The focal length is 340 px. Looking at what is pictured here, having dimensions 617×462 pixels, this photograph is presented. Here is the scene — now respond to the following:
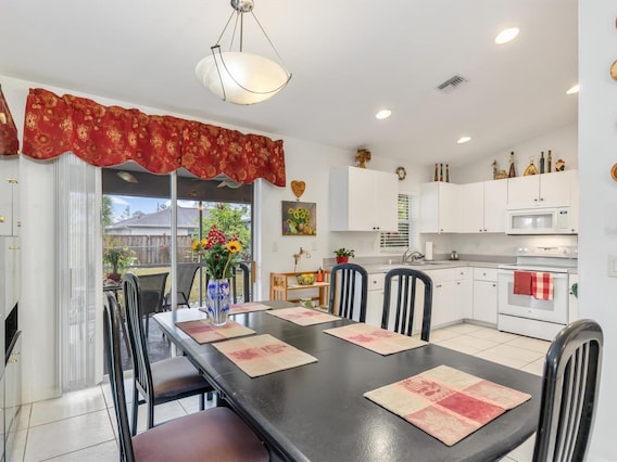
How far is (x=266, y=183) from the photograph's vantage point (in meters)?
3.91

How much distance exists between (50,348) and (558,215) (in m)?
5.64

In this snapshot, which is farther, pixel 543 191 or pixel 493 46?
pixel 543 191

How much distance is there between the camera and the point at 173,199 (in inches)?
132

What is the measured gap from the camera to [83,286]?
109 inches

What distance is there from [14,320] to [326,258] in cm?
314

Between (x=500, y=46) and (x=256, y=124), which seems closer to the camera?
(x=500, y=46)

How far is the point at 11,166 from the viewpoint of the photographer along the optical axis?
2109 millimetres

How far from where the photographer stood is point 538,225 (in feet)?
15.4

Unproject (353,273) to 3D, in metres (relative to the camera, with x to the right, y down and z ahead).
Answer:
(0.33, 0.32, 2.55)

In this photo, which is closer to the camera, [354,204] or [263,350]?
[263,350]

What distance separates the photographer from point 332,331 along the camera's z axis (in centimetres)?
189

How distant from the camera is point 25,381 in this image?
258 cm

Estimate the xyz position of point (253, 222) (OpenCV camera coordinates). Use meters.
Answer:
(-0.63, -0.09, 3.92)

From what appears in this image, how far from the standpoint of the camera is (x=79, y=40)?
224 cm

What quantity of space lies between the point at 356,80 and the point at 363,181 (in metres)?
1.54

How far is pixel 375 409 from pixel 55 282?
278cm

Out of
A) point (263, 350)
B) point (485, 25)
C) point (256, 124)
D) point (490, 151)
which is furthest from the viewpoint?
point (490, 151)

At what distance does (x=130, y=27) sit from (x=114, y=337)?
2056 millimetres

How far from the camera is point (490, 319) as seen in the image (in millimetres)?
4932

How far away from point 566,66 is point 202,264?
13.1ft

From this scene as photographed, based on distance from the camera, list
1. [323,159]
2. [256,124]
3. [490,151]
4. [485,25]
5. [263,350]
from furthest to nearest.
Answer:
1. [490,151]
2. [323,159]
3. [256,124]
4. [485,25]
5. [263,350]

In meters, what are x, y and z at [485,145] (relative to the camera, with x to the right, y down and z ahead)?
(2.57, -1.25, 5.13)
